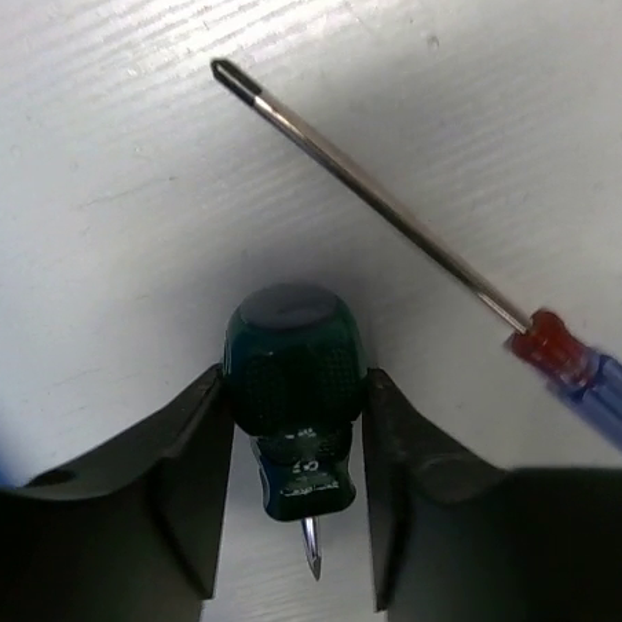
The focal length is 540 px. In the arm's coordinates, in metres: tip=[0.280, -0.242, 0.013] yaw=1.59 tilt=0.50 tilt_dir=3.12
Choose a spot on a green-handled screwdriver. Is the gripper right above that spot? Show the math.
Green-handled screwdriver: pixel (293, 369)
Spot straight below the gripper: (299, 379)
Gap right in the picture: about -0.001 m
Gap up in the picture: about 0.016 m
Picture right, in the arm's axes = (cos(yaw), sin(yaw)) = (cos(1.59), sin(1.59)) = (-0.019, 1.000)
Picture up, in the arm's axes = (-sin(yaw), cos(yaw)) = (-1.000, -0.019)
Move = gap right * picture right + gap up * picture up = -0.001 * (-0.019, 1.000) + 0.016 * (-1.000, -0.019) = (-0.016, -0.001) m
New position = tip + move = (0.280, -0.242) + (-0.016, -0.001) = (0.264, -0.243) m
Length of the move = sqrt((-0.016)^2 + (-0.001)^2) = 0.016 m
Lined up (within 0.02 m)? 0.016 < 0.02, so yes
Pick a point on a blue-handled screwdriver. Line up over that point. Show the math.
Blue-handled screwdriver: pixel (591, 381)
Spot straight below the gripper: (299, 379)
Gap right in the picture: about 0.075 m
Gap up in the picture: about 0.005 m
Picture right, in the arm's axes = (cos(yaw), sin(yaw)) = (cos(1.59), sin(1.59)) = (-0.019, 1.000)
Picture up, in the arm's axes = (-sin(yaw), cos(yaw)) = (-1.000, -0.019)
Move = gap right * picture right + gap up * picture up = 0.075 * (-0.019, 1.000) + 0.005 * (-1.000, -0.019) = (-0.006, 0.075) m
New position = tip + move = (0.280, -0.242) + (-0.006, 0.075) = (0.274, -0.167) m
Length of the move = sqrt((-0.006)^2 + 0.075^2) = 0.075 m
Already lined up (within 0.02 m)? 0.075 >= 0.02, so no
